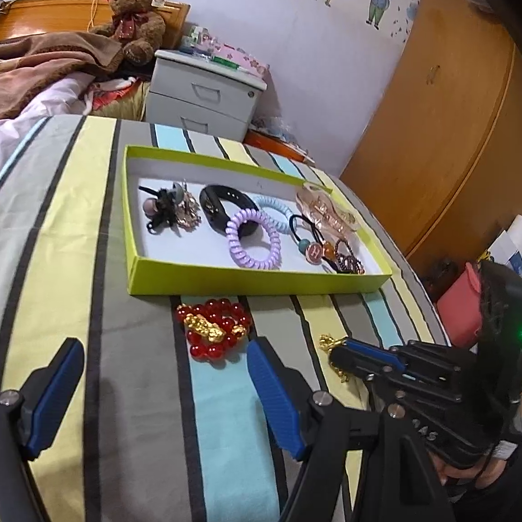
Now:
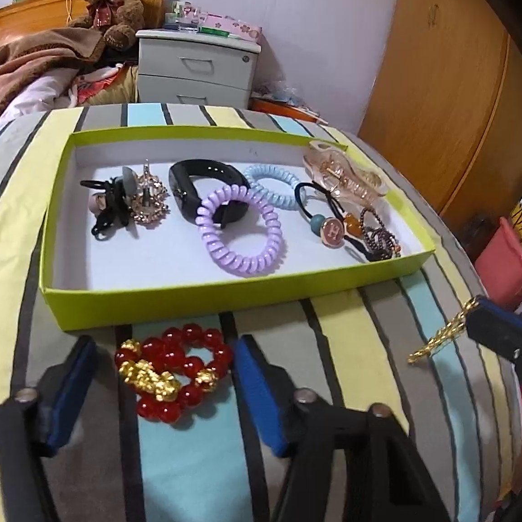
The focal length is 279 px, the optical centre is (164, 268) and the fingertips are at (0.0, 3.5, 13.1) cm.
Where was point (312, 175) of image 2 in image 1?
[301, 209]
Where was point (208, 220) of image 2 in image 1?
[235, 231]
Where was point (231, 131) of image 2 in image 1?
[244, 167]
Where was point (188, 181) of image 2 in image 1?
[218, 201]
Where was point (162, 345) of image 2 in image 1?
[206, 309]
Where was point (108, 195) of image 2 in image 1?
[161, 201]
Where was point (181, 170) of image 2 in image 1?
[212, 192]
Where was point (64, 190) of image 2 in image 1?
[127, 191]
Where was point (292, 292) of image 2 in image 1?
[285, 289]
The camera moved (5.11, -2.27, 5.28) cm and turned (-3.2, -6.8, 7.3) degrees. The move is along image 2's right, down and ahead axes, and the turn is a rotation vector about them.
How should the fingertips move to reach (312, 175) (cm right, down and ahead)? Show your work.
Match in image 1: (301, 209)
Lens distortion: too large to triangulate
Depth: about 22.7 cm
Right of the camera: about 14.0 cm
Down from the camera: about -8.8 cm
From the fingertips = (right, down, depth) - fingertips = (14.0, -8.8, 22.7) - (0.0, 3.5, 13.1) = (14.0, -12.3, 9.6) cm
Between the fingers? no
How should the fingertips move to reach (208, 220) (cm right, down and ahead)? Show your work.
Match in image 1: (235, 231)
Lens distortion: small
Without the rotation = (235, 231) rotated by (3.2, 6.8, -7.3) degrees = (266, 202)
Parallax in x = 266 - 208 = 58 px
Pixels from centre = 266 - 164 = 102 px
Depth = (focal length * move right - pixels from centre * move ahead) / parallax = (279 * 5.11 - 102 * 5.28) / 58 = (1425.69 - 538.56) / 58 = 887.13 / 58 = 15.3 cm
Right of the camera = (x - centre x) * depth / focal length = (208 - 164) * 15.3 / 279 = 2.4 cm
Down from the camera = (y - centre y) * depth / focal length = (220 - 268) * 15.3 / 279 = -2.6 cm
From the fingertips = (right, down, depth) - fingertips = (2.4, -2.6, 15.3) - (0.0, 3.5, 13.1) = (2.4, -6.1, 2.2) cm
Between the fingers? no
